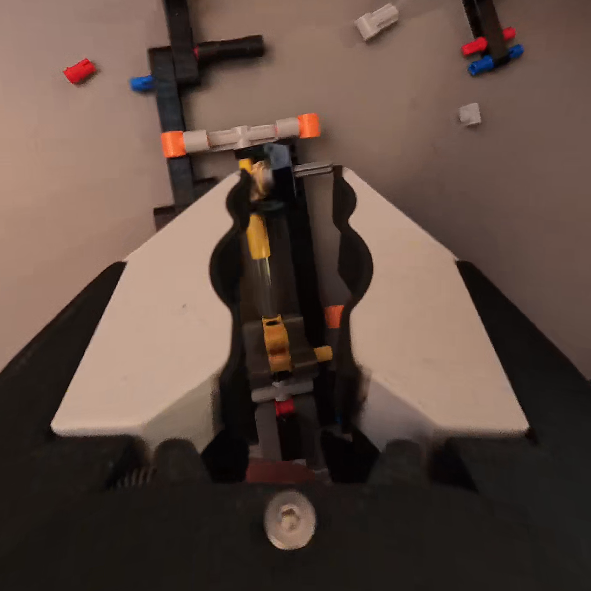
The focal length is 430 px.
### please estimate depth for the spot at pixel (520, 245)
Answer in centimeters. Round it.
19

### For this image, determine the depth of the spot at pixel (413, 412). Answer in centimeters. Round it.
7

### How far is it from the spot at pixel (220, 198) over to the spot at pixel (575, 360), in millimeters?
189

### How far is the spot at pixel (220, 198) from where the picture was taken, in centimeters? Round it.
11

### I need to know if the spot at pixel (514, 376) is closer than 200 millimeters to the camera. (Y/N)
Y

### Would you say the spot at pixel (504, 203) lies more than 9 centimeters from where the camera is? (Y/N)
Y

